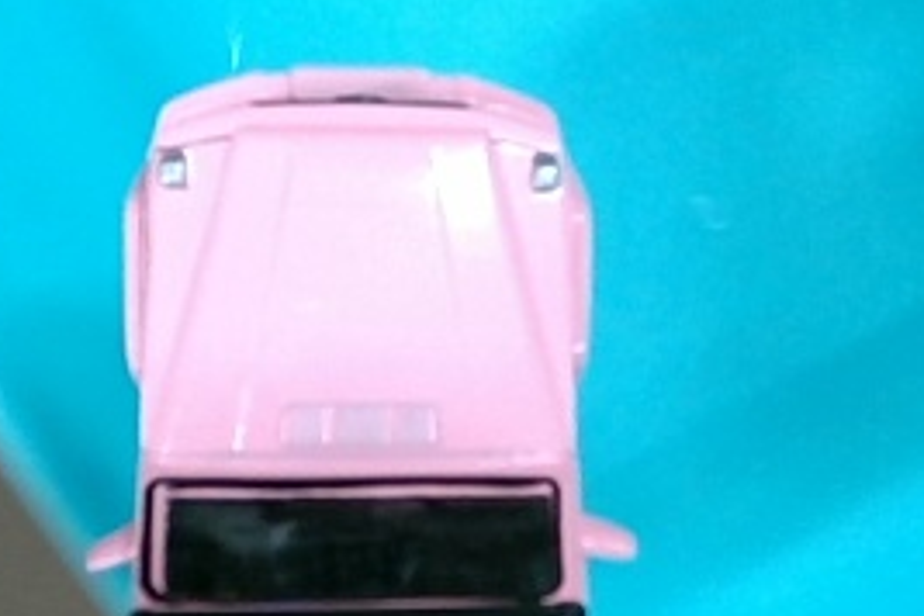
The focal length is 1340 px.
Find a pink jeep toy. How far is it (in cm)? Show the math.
Position in the image: (358, 243)
Edge pixels: (359, 70), (359, 603)
Apparent size = 603 - 70 = 533 px
Real size ≈ 5.9 cm
Depth = focal length * real size / apparent size = 1340 * 5.9 / 533 = 14.8 cm
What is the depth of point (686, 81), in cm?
28.4
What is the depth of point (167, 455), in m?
0.140
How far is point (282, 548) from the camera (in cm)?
13.8
